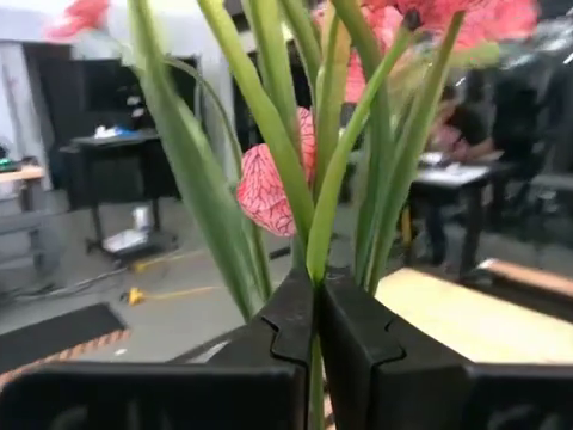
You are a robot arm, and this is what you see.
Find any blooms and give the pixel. (277, 191)
